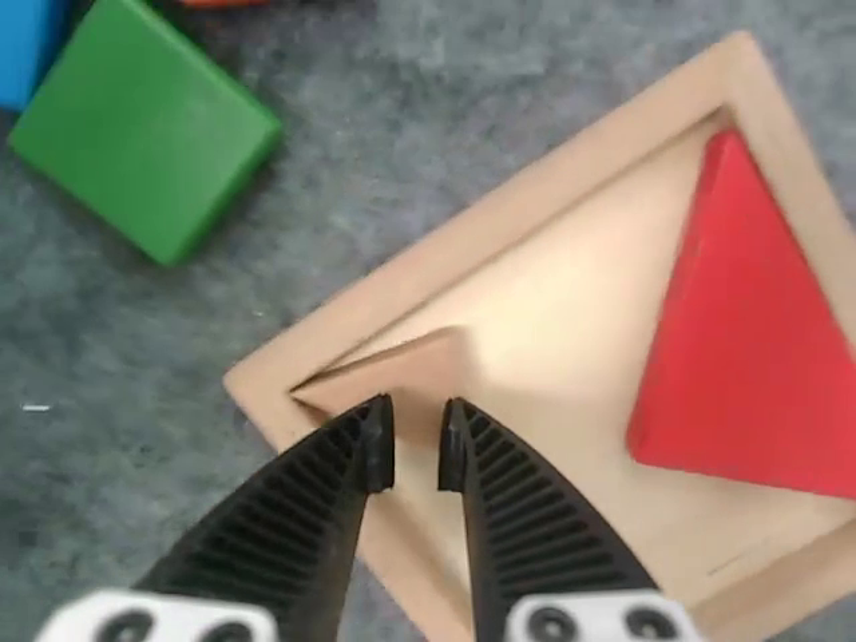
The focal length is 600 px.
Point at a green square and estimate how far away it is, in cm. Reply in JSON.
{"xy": [141, 127], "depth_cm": 11.4}
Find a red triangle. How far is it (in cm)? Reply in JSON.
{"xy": [749, 336], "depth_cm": 12.9}
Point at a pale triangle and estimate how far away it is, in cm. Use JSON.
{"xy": [403, 368], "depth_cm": 13.4}
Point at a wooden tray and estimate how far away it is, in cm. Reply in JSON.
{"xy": [535, 203], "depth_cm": 12.3}
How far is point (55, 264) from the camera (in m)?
0.127
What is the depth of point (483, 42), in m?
0.123
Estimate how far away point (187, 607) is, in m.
0.074
